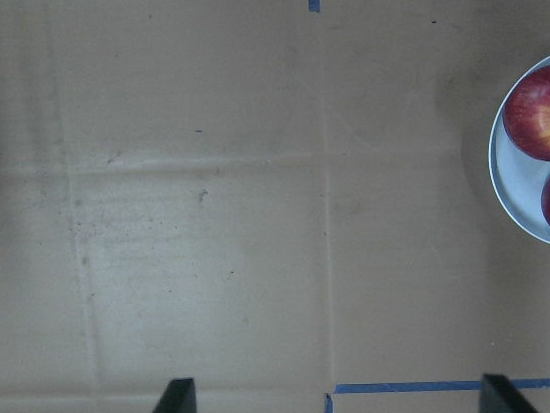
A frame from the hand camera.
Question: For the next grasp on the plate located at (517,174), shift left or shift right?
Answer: right

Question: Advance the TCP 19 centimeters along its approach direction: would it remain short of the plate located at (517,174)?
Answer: Yep.

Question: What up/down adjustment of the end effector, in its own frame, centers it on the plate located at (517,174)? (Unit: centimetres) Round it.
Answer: 7 up

